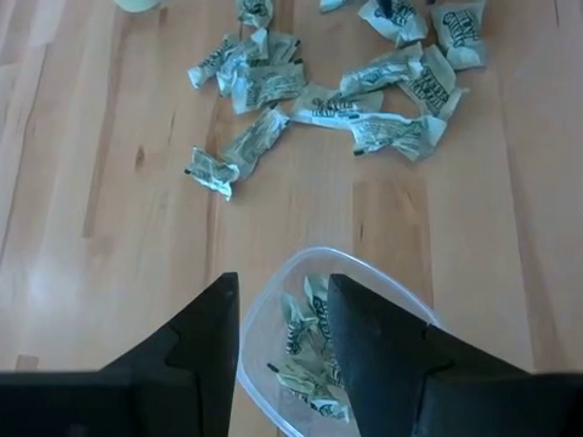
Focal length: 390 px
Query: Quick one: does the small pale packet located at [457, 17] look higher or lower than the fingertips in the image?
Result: Higher
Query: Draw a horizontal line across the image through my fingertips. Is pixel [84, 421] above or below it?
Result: Below
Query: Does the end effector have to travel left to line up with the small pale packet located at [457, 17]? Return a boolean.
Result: False
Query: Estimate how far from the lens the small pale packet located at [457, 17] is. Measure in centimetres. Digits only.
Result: 24.7
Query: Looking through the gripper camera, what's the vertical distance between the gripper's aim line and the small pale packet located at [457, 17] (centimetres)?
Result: up: 9.3
